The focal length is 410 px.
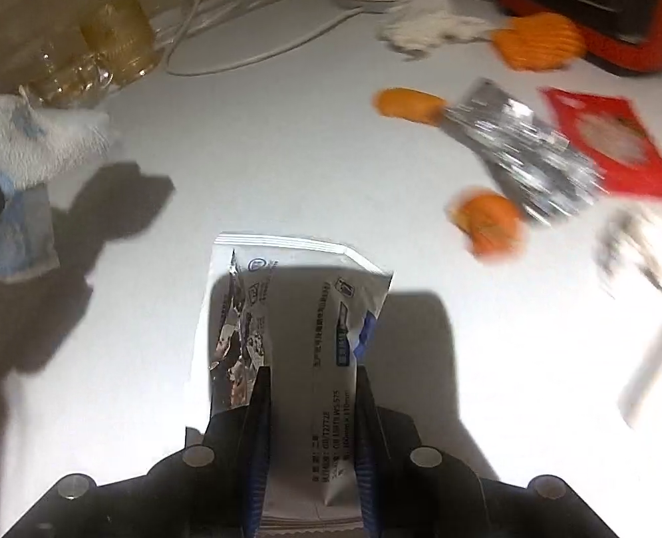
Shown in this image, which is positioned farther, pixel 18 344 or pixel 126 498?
pixel 18 344

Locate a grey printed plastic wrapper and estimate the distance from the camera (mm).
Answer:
[305,319], 112 mm

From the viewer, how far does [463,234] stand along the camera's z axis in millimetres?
211

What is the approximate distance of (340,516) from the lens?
9.9 cm

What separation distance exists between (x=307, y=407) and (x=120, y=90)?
1.392ft

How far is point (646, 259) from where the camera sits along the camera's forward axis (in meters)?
0.165

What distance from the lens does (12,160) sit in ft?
0.411

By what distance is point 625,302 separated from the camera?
0.572 ft

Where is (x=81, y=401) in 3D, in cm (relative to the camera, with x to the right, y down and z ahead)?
(-13.6, 7.2, 18.5)

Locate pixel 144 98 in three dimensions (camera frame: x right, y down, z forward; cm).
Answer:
(-18.4, -17.2, 35.5)

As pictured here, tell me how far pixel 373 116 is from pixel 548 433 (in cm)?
22.9

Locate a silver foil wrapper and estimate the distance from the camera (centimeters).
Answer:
(525, 149), 22.9 centimeters

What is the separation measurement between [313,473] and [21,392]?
0.683 feet

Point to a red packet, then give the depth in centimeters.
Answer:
(608,142), 22.7 centimeters

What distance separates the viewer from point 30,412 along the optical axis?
0.183 m

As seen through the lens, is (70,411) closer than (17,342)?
Yes

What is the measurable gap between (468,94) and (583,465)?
0.245 meters

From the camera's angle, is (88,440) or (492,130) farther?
(492,130)

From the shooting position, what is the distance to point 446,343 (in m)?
0.180

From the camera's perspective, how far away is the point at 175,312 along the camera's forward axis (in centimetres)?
20.9
